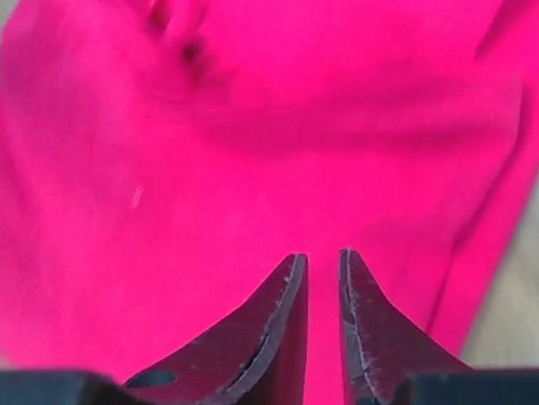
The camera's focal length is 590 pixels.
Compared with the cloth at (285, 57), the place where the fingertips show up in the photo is lower.
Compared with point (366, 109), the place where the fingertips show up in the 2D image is lower.
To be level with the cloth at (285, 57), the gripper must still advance 0.133 m.
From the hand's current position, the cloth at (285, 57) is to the left.
